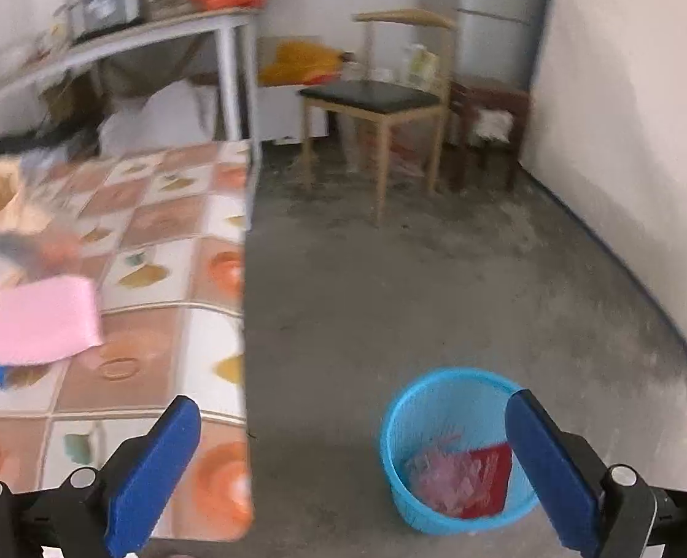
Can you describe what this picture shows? A gripper with blue pads is pointed at a room where a table with a checked, patterned cover stands on the left and a light blue bin sits on the floor. Farther back there is a wooden chair with a dark seat, along with a white-legged table and assorted clutter. A pale wall runs along the right side.
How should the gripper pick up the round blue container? Pinch its rim and keep it upright.
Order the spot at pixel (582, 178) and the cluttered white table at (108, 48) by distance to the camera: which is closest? cluttered white table at (108, 48)
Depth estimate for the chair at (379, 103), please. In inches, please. 41.8
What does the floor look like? It is a bare, dark grey floor that looks like concrete, with some worn patches.
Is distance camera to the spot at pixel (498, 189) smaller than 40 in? Nope.
